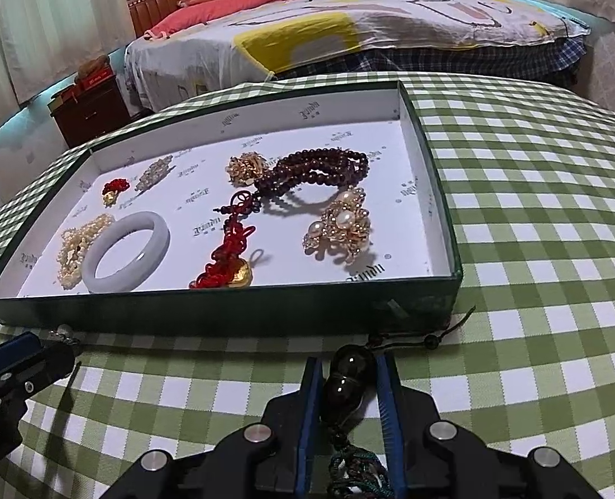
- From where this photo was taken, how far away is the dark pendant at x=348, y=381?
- about 111 mm
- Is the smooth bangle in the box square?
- No, it's round.
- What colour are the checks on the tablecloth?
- The tablecloth has green and white checks.
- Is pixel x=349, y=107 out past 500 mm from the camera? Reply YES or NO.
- NO
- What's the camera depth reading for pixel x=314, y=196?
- about 209 mm
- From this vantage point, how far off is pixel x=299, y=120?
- about 284 mm
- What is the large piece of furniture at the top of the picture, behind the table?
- It is a bed with a patterned cover.
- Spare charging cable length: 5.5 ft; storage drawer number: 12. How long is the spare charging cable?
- The spare charging cable is 5.5 ft long.
